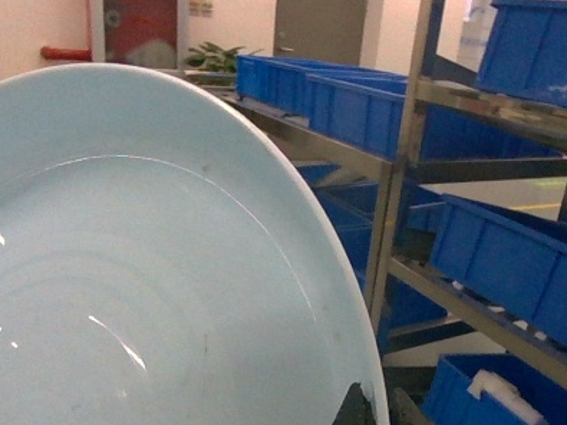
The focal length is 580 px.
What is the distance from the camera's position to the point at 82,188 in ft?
0.49

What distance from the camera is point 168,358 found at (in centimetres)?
12.5

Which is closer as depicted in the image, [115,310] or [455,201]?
[115,310]

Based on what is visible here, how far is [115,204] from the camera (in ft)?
0.47

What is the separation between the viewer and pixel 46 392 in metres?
0.13

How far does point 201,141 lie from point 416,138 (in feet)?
4.06

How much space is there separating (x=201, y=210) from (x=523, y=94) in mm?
1145

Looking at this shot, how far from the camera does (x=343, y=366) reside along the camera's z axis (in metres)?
0.10

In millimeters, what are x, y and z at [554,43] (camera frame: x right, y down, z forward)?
(514, -319, 1094)

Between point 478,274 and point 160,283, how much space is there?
1.18 metres

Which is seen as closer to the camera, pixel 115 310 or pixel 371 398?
pixel 371 398

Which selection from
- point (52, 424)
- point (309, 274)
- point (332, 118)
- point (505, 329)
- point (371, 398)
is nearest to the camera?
point (371, 398)

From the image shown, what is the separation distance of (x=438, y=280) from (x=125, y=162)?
1.20 metres

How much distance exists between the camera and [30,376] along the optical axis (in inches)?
5.36

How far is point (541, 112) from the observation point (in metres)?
1.00

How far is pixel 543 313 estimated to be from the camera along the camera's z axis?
41.76 inches

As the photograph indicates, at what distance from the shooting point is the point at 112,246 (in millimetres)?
142

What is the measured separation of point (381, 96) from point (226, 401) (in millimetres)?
1427

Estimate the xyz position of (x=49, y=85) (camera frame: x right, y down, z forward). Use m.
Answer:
(-0.054, -0.029, 0.141)

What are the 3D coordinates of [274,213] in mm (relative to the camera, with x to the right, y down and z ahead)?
(-2, 0, 114)

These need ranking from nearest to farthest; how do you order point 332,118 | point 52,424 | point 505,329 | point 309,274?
point 309,274 → point 52,424 → point 505,329 → point 332,118

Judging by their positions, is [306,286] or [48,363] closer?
[306,286]

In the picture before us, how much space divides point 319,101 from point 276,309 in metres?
1.69
